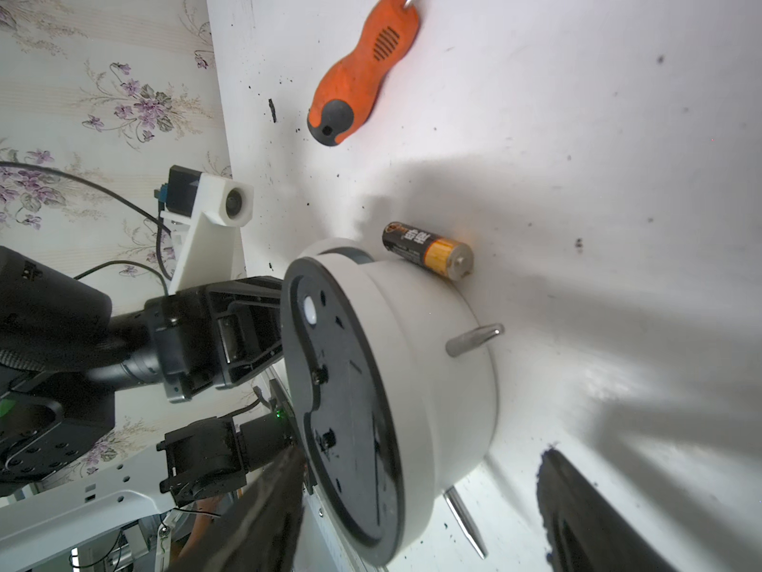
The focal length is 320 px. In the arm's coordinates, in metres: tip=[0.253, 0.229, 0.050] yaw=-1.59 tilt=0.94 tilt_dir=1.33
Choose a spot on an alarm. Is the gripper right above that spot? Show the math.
Alarm: pixel (389, 397)
Going straight down, the gripper lands at: (515, 405)
Offset right in the image ≈ -0.012 m
Offset up in the image ≈ 0.017 m
Image right, in the arm's axes = (cos(yaw), sin(yaw)) = (cos(-1.59), sin(-1.59)) = (-0.019, -1.000)
Image up, in the arm's axes = (-sin(yaw), cos(yaw)) = (1.000, -0.019)
Move = offset right × image right + offset up × image up = -0.012 × (-0.019, -1.000) + 0.017 × (1.000, -0.019) = (0.017, 0.012) m
Target = tip + move = (0.253, 0.229) + (0.017, 0.012) = (0.270, 0.241) m
Distance to move = √(0.017² + 0.012²) = 0.021 m
Lined up (within 0.02 m)? 0.021 ≥ 0.02, so no
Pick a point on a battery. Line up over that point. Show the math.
Battery: pixel (426, 250)
Going straight down, the gripper lands at: (515, 405)
Offset right in the image ≈ -0.039 m
Offset up in the image ≈ 0.051 m
Image right, in the arm's axes = (cos(yaw), sin(yaw)) = (cos(-1.59), sin(-1.59)) = (-0.019, -1.000)
Image up, in the arm's axes = (-sin(yaw), cos(yaw)) = (1.000, -0.019)
Move = offset right × image right + offset up × image up = -0.039 × (-0.019, -1.000) + 0.051 × (1.000, -0.019) = (0.052, 0.038) m
Target = tip + move = (0.253, 0.229) + (0.052, 0.038) = (0.305, 0.267) m
Distance to move = √(0.052² + 0.038²) = 0.064 m
Lined up to begin with (within 0.02 m)? 0.064 ≥ 0.02, so no
